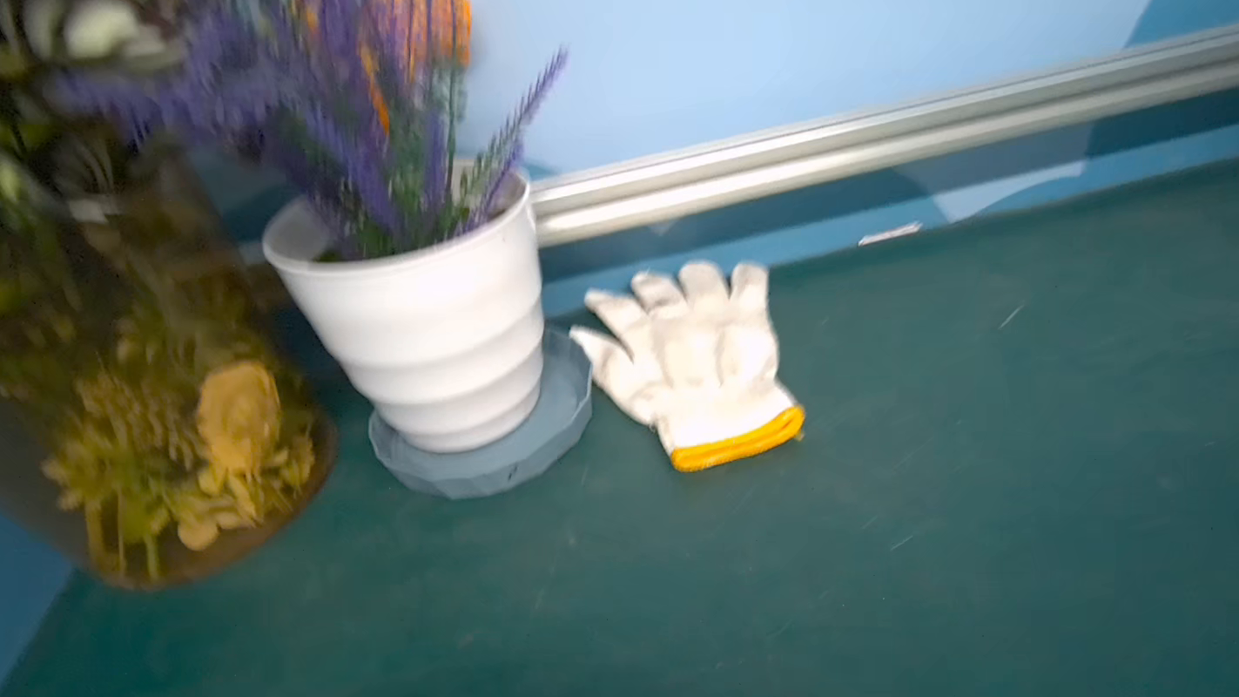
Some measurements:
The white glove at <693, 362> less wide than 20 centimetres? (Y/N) Y
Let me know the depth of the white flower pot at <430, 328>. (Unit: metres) Around 0.253 metres.
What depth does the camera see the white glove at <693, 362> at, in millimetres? The camera is 325 millimetres from the white glove at <693, 362>.
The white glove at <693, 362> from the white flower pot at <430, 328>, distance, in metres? Close to 0.138 metres.
